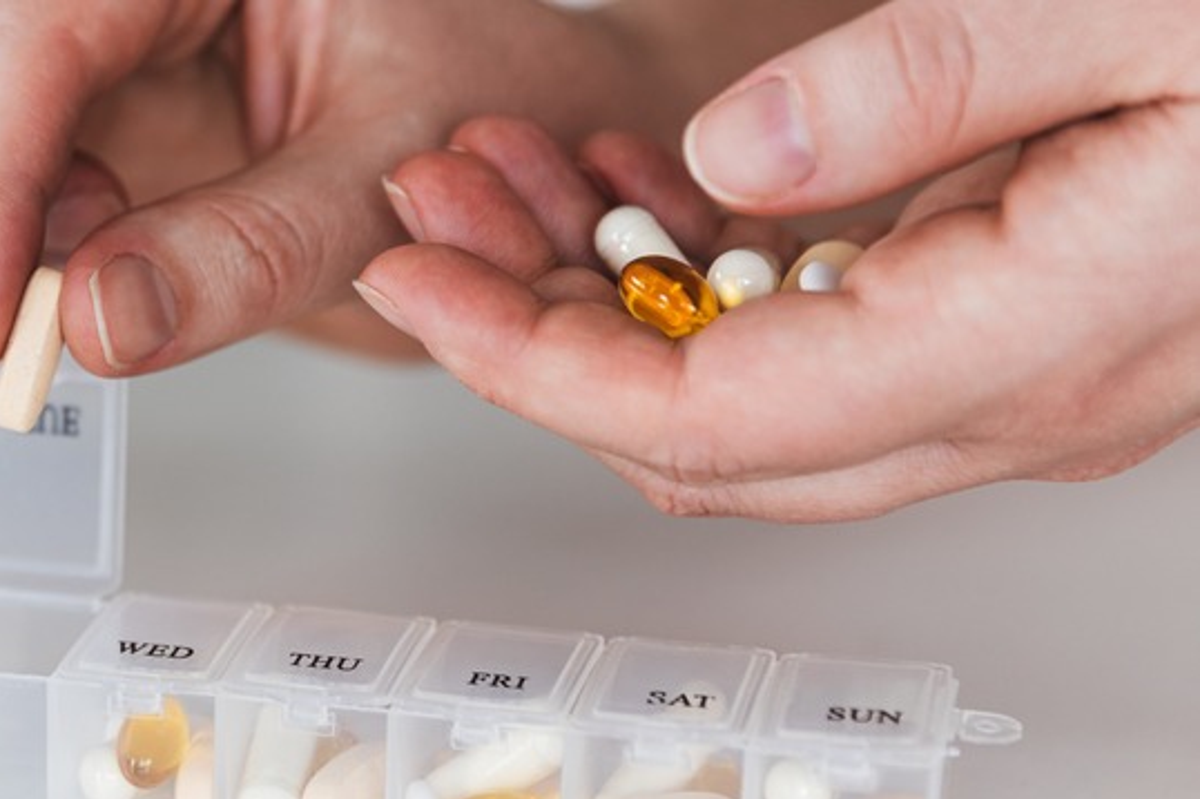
[INFO] the white capsule at pixel [275, 773] camera range: 0.414 metres.
[INFO] the pill at pixel [30, 355] depth value: 0.424 metres.
[INFO] camera range gap the spot at pixel [516, 159] over the spot at pixel [1000, 376]: 0.074 metres.
[INFO] depth at the pill organizer: 0.411 metres.
[INFO] the spot at pixel [1149, 507] depth (from camera): 0.510 metres.
[INFO] sensor-to-spot at pixel [596, 773] distance: 0.410 metres.
